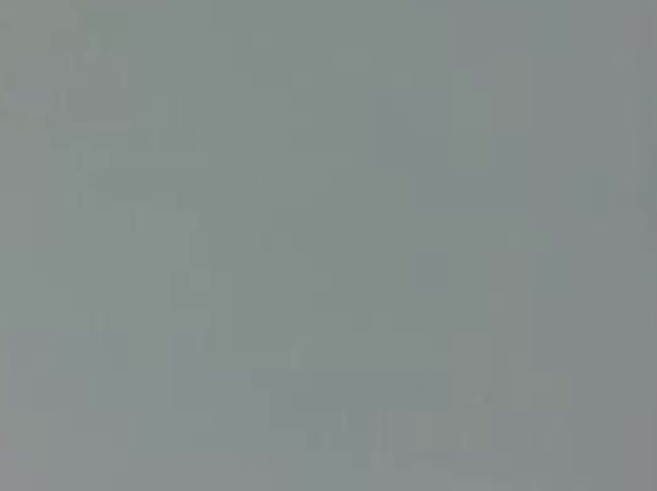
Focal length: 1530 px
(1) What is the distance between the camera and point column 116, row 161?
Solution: Seen from the camera, point column 116, row 161 lies at a depth of 53.3cm.
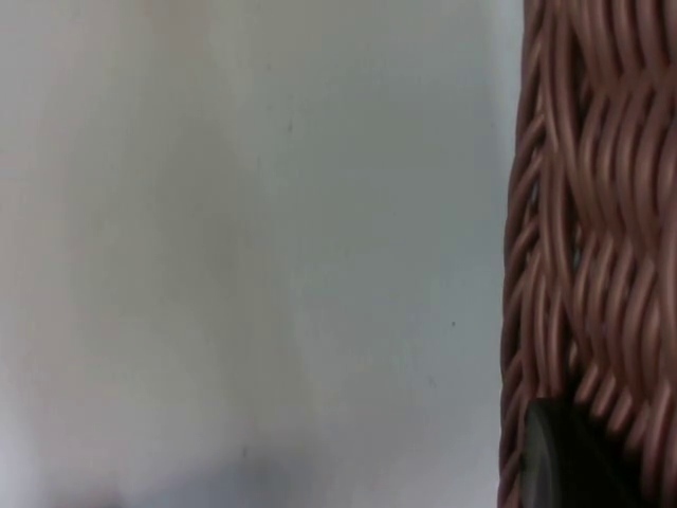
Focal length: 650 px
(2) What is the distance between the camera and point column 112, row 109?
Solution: Seen from the camera, point column 112, row 109 lies at a depth of 17.7cm.
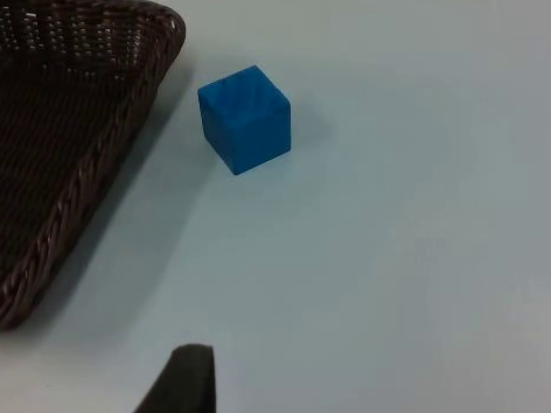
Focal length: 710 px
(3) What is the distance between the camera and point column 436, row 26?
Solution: Seen from the camera, point column 436, row 26 lies at a depth of 61.7cm.
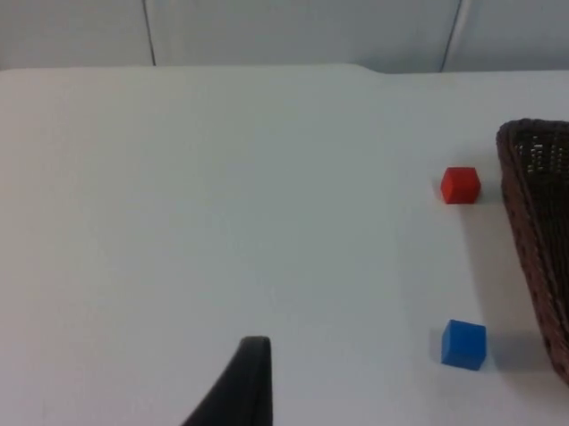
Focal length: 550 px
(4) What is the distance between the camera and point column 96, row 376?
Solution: Seen from the camera, point column 96, row 376 lies at a depth of 43.8cm.
